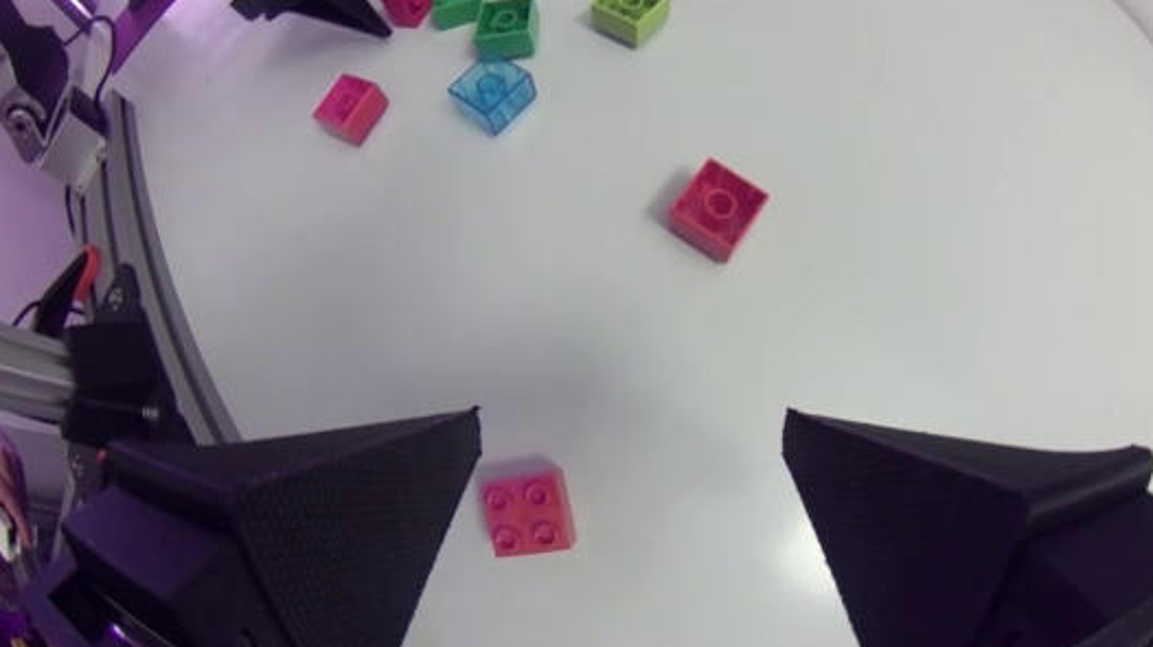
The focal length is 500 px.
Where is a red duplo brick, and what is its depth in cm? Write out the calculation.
Pixel: (713, 211)
Endpoints: (685, 189), (745, 229)
Apparent size = √((745 - 685)² + (229 - 189)²) = 72 px
Actual size ≈ 3.2 cm
Depth = focal length · actual size / apparent size = 500 · 3.2 / 72 = 22.2 cm
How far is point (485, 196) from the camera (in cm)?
23.3
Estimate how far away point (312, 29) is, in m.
0.274
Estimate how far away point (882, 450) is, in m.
0.068
